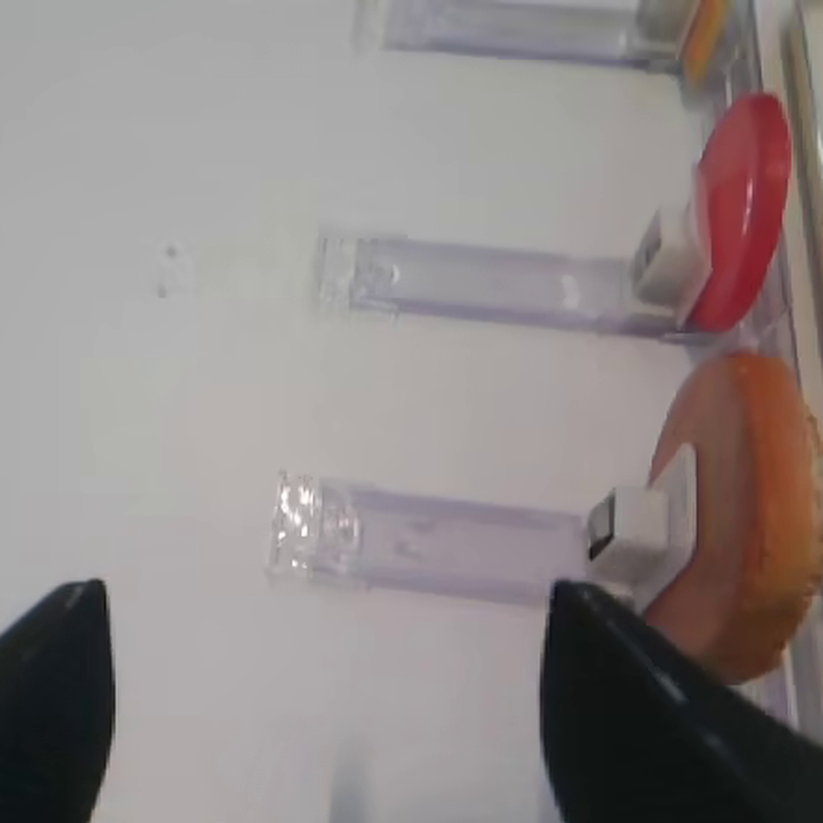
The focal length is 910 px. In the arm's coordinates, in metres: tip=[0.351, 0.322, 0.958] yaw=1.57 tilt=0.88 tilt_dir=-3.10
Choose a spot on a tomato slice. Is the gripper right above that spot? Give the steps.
Tomato slice: at (745, 213)
Spot straight below the gripper: (345, 785)
Error right in the image ≈ 0.137 m
Error up in the image ≈ 0.167 m
Image right, in the arm's axes = (cos(yaw), sin(yaw)) = (cos(1.57), sin(1.57)) = (0.001, 1.000)
Image up, in the arm's axes = (-sin(yaw), cos(yaw)) = (-1.000, 0.001)
Move = error right × image right + error up × image up = 0.137 × (0.001, 1.000) + 0.167 × (-1.000, 0.001) = (-0.167, 0.137) m
Target = tip + move = (0.351, 0.322) + (-0.167, 0.137) = (0.184, 0.459) m
Length of the move = √((-0.167)² + 0.137²) = 0.216 m
Lined up (within 0.02 m)? 0.216 ≥ 0.02, so no
